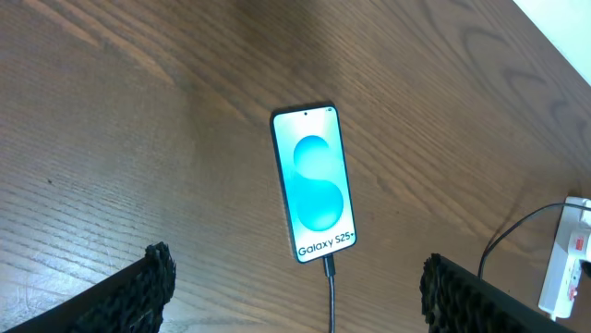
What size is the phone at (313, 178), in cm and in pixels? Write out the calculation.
Real size ≈ 15.9 cm
Edges: (302, 106), (326, 254)
Size in the image = √((326 − 302)² + (254 − 106)²) = 150 px
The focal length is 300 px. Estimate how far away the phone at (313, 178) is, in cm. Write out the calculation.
Distance from the camera = focal length × real size ÷ size in the image = 300 × 15.9 ÷ 150 = 31.8 cm
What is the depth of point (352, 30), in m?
0.334
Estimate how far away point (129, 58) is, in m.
0.247
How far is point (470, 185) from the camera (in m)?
0.425
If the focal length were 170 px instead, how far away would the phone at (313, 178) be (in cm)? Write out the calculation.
Distance from the camera = focal length × real size ÷ size in the image = 170 × 15.9 ÷ 150 = 18.0 cm
